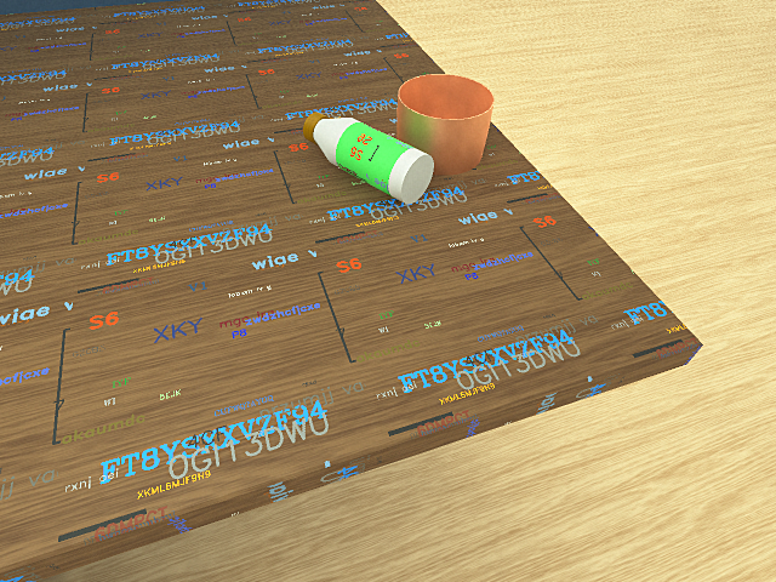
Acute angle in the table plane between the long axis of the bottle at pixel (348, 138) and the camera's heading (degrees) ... 51°
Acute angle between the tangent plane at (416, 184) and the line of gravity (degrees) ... 0°
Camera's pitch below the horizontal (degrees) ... 48°
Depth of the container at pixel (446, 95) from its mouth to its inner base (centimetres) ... 6cm
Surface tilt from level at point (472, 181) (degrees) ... 0°
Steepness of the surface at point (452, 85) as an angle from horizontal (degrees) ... 90°
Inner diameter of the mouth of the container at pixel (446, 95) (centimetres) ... 9cm
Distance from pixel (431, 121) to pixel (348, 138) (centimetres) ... 8cm
